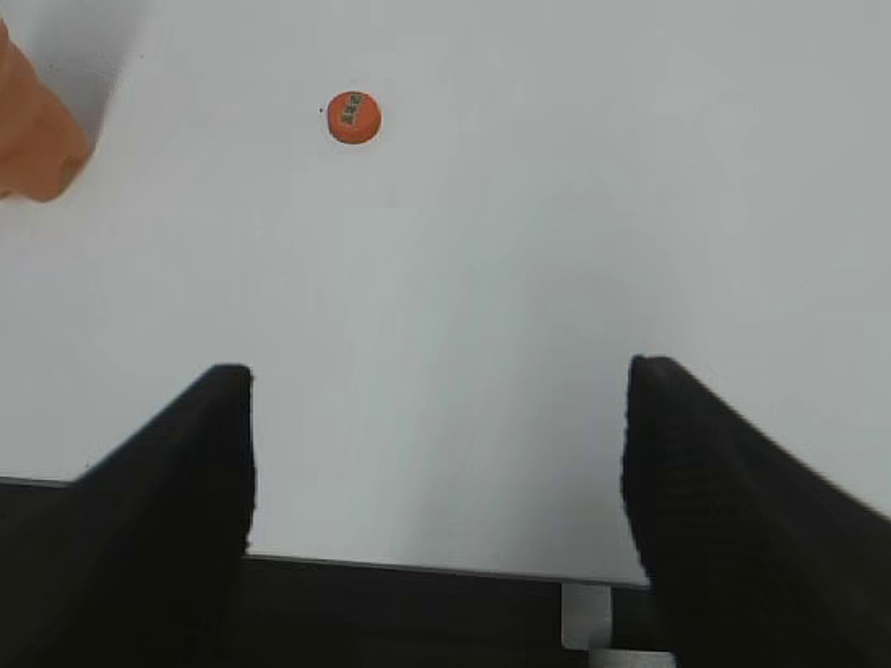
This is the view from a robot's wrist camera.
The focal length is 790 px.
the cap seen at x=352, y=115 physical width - 2.9 cm
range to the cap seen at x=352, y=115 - 43.8 cm
